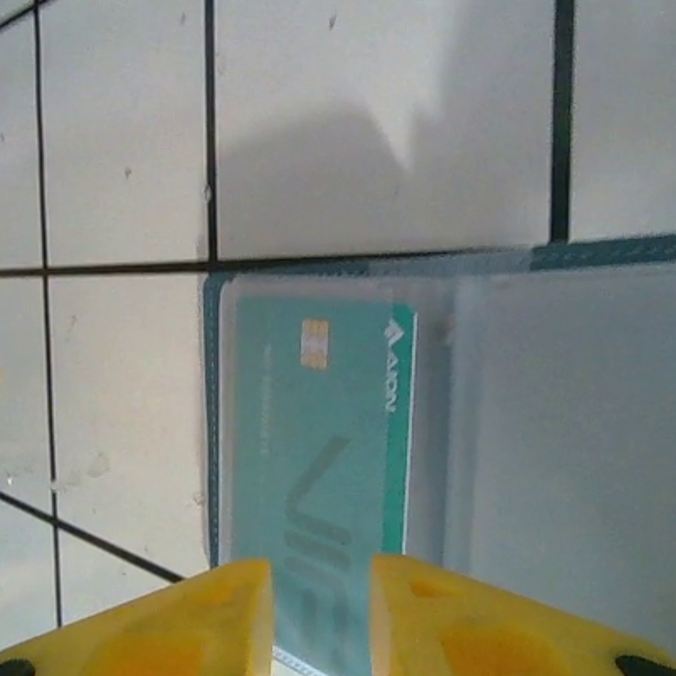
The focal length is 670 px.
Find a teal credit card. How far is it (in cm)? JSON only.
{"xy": [322, 414], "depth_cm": 15.5}
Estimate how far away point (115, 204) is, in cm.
22.3
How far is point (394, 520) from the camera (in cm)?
14.0
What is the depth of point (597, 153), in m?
0.119
